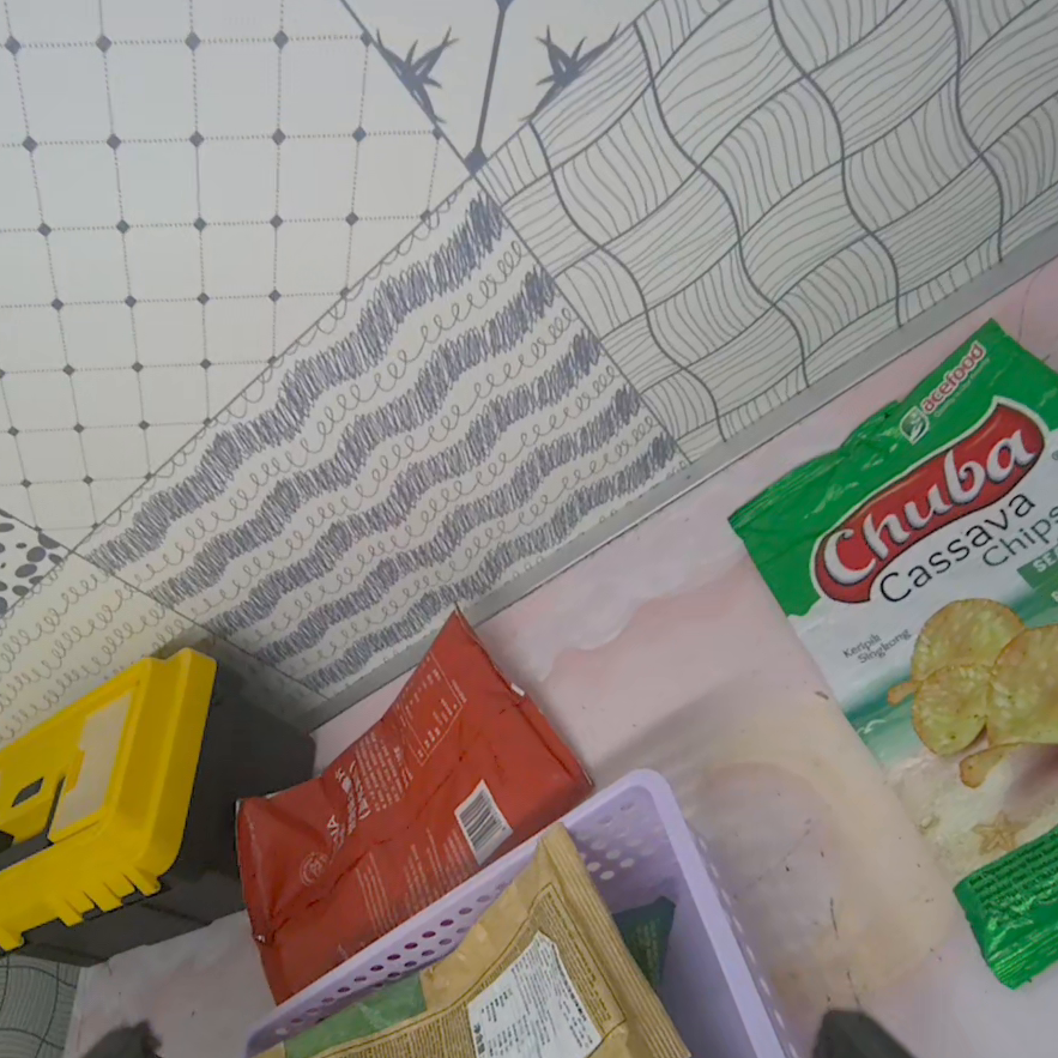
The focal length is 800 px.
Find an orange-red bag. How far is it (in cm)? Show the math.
Pixel: (461, 773)
Endpoints: (249, 914), (527, 699)
Size in the image = √((527 - 249)² + (914 - 699)²) = 351 px
Actual size ≈ 27.8 cm
Depth = focal length · actual size / size in the image = 800 · 27.8 / 351 = 63.4 cm
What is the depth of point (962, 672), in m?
0.414
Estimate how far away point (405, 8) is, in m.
0.408
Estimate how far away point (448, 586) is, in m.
0.709
